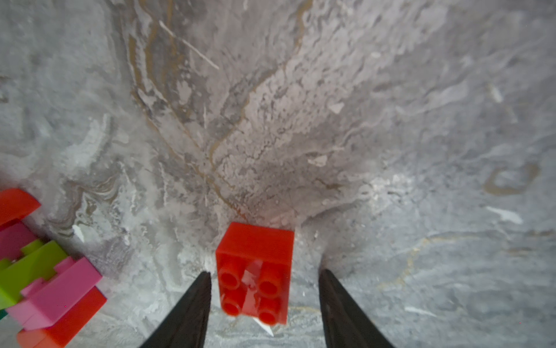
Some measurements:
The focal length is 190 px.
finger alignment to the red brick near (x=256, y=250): 0.5 cm left, 2.2 cm up
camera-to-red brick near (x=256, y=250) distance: 8.3 cm
